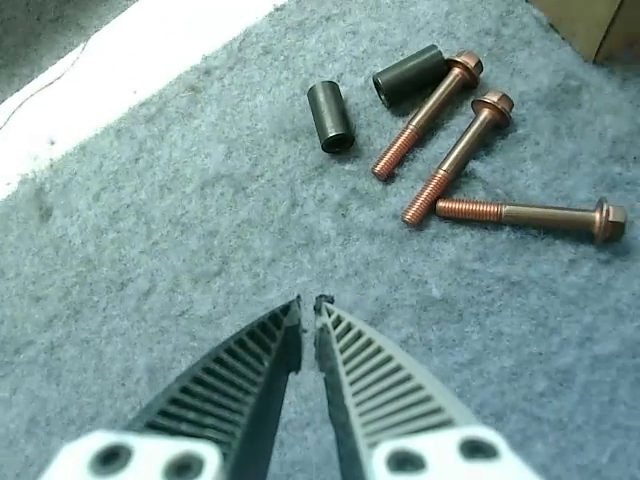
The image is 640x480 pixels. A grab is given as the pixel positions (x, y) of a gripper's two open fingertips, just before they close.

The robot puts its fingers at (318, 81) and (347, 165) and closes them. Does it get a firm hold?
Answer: Yes

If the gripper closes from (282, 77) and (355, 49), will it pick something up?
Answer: No

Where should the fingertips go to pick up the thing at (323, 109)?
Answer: [[326, 76], [347, 167]]

